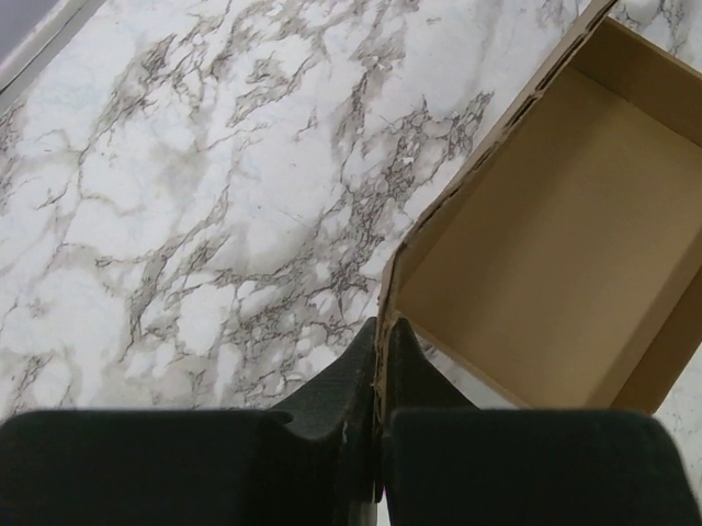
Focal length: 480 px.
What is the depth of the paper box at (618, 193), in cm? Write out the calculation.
Physical span ≈ 26.3 cm
Edges: (489, 383), (700, 75)
Apparent span = √((700 - 489)² + (383 - 75)²) = 373 px
Distance from the camera = focal length · physical span / apparent span = 480 · 26.3 / 373 = 33.8 cm
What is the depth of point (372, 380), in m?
0.095
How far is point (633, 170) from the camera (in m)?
0.374
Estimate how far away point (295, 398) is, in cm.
8.6
